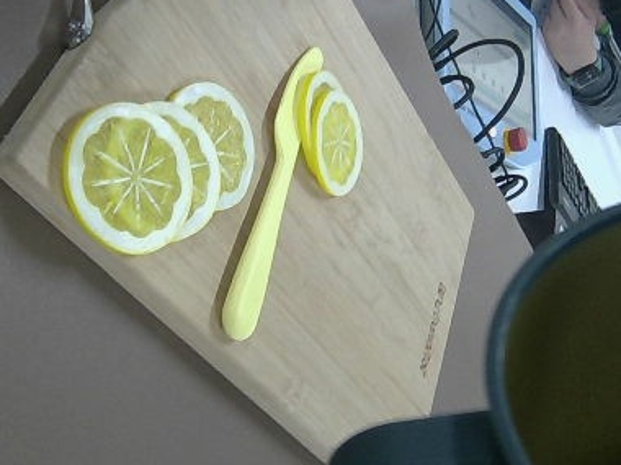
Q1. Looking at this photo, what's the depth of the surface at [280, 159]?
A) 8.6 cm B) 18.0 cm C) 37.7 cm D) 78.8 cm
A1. C

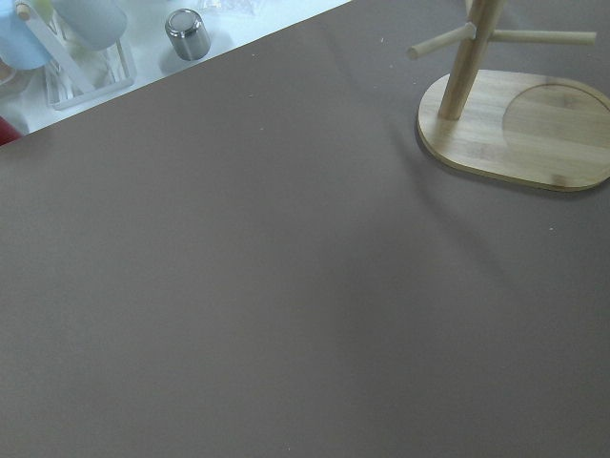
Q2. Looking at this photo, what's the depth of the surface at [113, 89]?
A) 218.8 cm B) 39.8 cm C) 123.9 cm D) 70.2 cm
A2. D

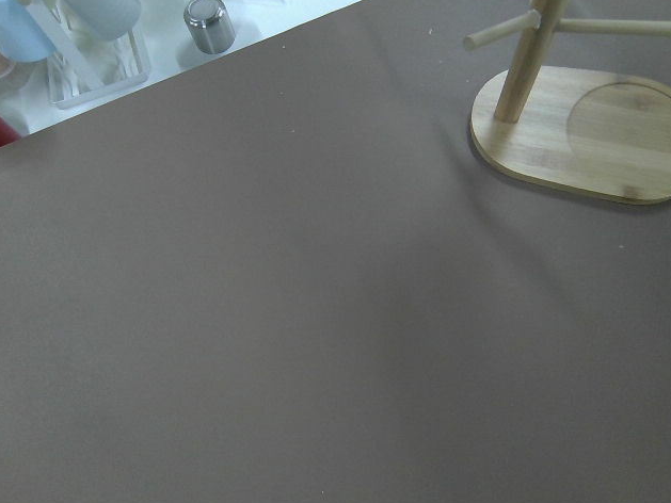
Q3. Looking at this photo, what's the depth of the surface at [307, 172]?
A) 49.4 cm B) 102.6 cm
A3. A

